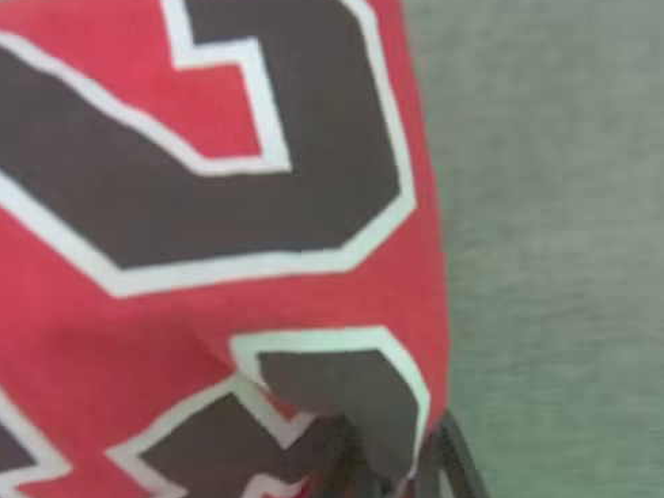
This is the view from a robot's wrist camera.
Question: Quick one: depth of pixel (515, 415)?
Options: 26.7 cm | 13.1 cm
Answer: 13.1 cm

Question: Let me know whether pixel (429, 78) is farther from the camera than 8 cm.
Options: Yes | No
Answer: Yes

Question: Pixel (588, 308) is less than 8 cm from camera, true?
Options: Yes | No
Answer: No

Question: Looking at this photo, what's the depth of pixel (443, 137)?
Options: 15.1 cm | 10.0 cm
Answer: 15.1 cm

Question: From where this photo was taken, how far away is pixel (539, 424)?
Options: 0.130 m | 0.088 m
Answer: 0.130 m

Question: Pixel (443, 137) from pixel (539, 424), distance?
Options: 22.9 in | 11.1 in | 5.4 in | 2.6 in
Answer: 2.6 in

